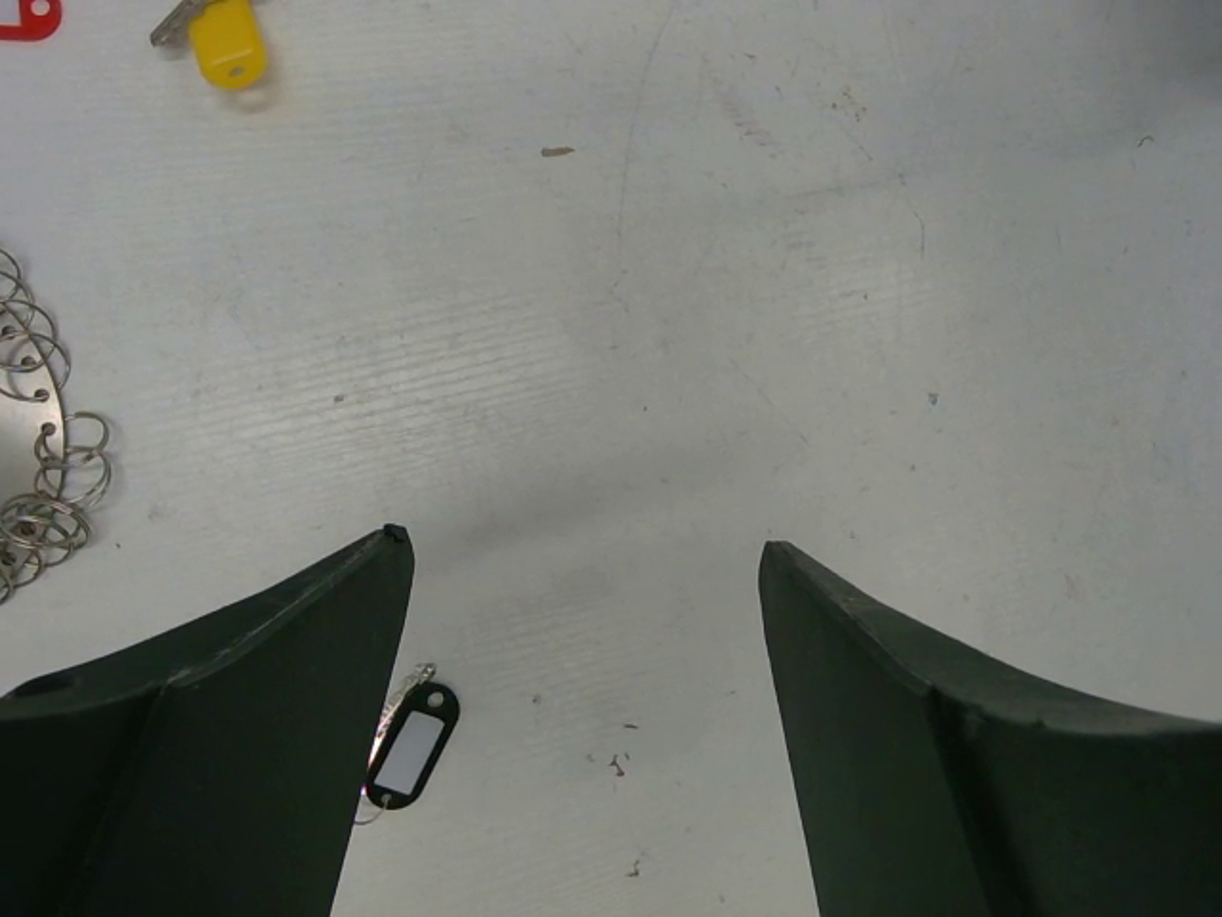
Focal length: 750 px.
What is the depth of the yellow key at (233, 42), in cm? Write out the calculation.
Actual size ≈ 2.1 cm
Edge pixels: (196, 55), (258, 34)
Apparent size = √((258 - 196)² + (55 - 34)²) = 65 px
Depth = focal length × actual size / apparent size = 750 × 2.1 / 65 = 24.2 cm
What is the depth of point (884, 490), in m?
0.315
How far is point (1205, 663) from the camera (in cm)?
35.0
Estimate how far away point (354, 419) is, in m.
0.271
